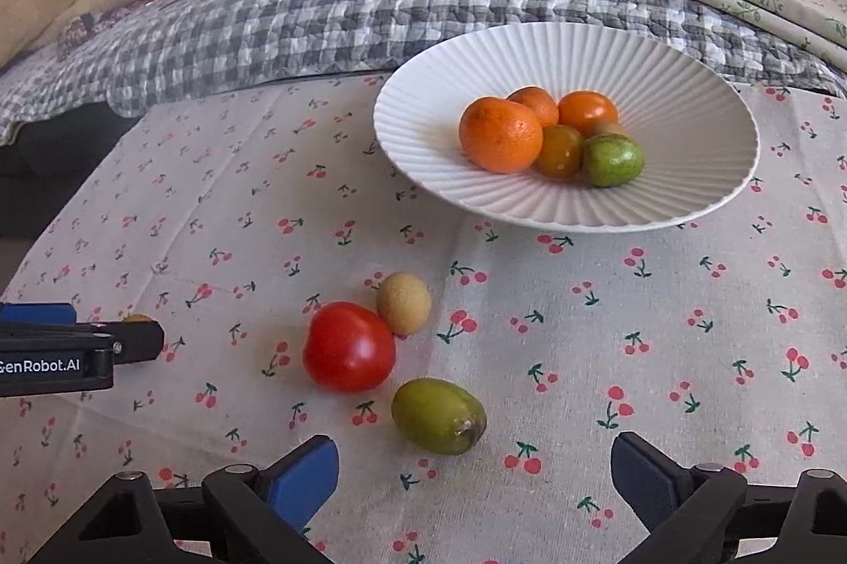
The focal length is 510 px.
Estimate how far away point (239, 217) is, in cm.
29.3
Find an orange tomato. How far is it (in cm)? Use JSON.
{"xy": [580, 109], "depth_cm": 26.9}
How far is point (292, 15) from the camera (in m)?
0.378
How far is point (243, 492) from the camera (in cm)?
7.9
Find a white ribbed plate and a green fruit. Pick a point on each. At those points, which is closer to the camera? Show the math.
White ribbed plate: pixel (697, 133), depth ≈ 25.8 cm
Green fruit: pixel (433, 412), depth ≈ 18.0 cm
Depths: 18.0 < 25.8
Closer to the camera: green fruit
